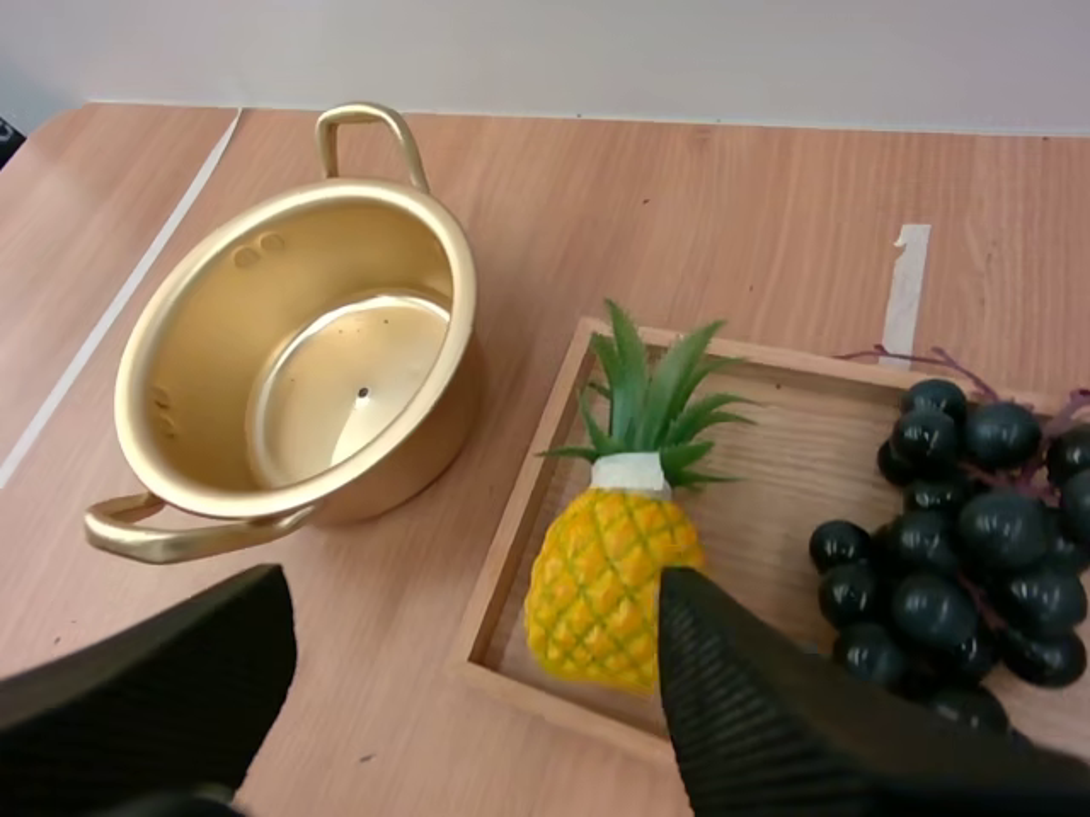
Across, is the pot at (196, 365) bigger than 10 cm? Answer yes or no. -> yes
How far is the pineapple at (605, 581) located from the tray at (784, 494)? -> 9.3 cm
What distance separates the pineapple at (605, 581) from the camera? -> 19.9 cm
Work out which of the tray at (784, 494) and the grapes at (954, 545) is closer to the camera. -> the grapes
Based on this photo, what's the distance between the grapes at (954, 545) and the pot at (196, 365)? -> 31.7 cm
